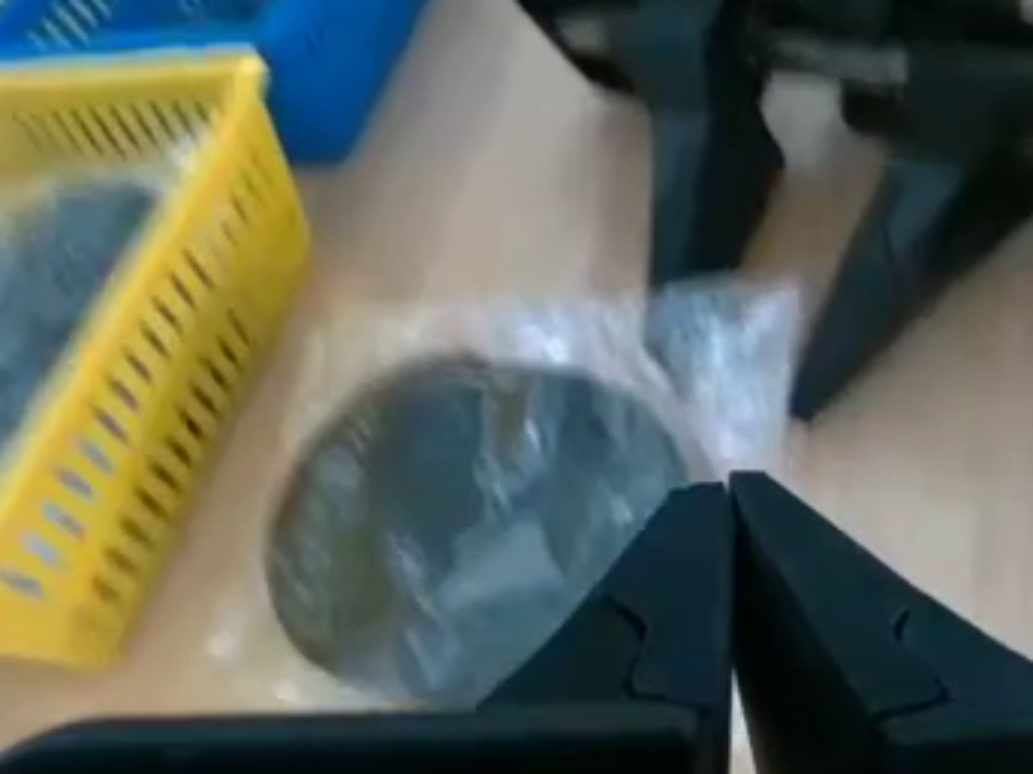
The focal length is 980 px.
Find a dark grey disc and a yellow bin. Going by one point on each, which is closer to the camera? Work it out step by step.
Dark grey disc: at (477, 489), depth ≈ 22.0 cm
Yellow bin: at (49, 564), depth ≈ 19.7 cm
Depths: 19.7 < 22.0
Answer: yellow bin
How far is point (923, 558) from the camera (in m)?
0.190
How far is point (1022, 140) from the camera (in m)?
0.185
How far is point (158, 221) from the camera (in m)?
0.217
